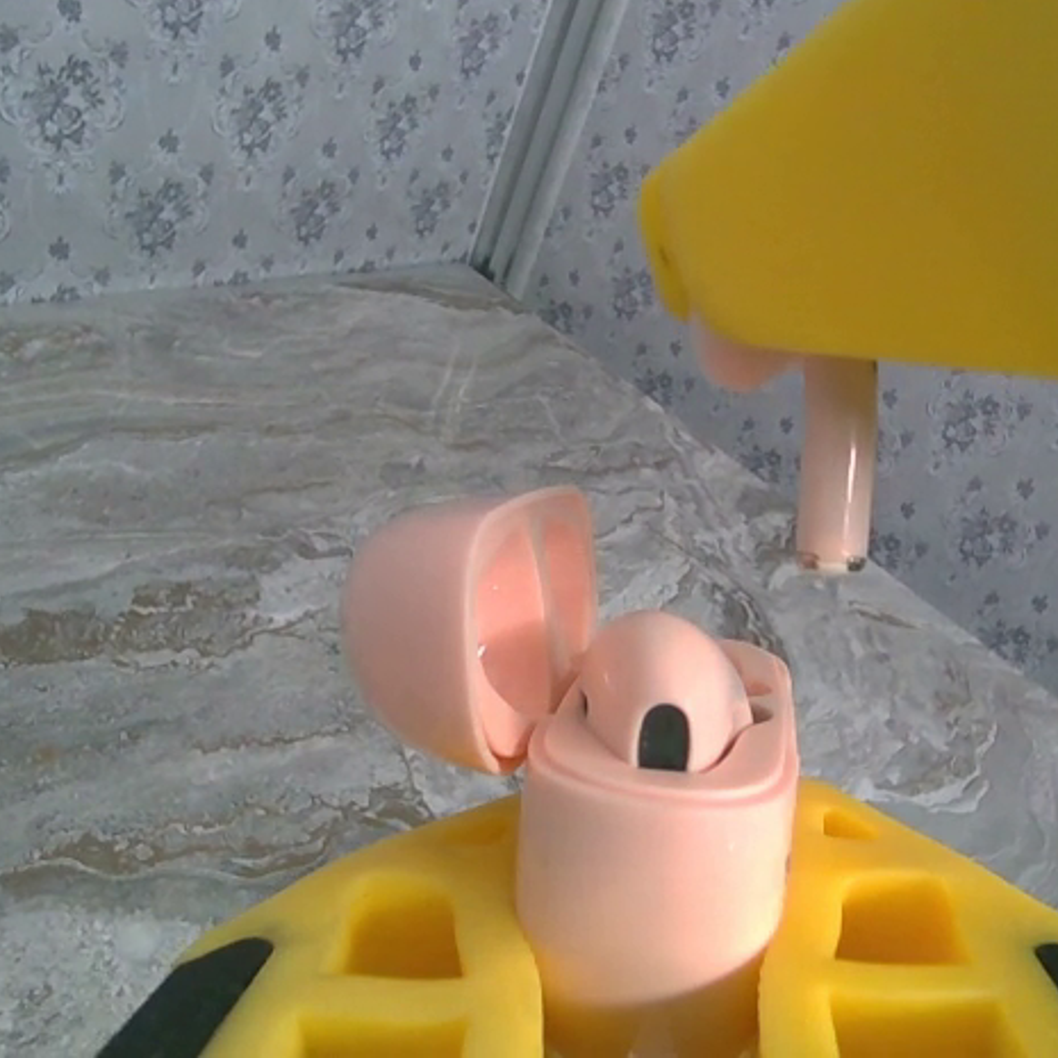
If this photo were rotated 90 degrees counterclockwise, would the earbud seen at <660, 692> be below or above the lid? above
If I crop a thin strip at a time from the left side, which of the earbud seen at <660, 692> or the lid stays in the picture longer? the earbud
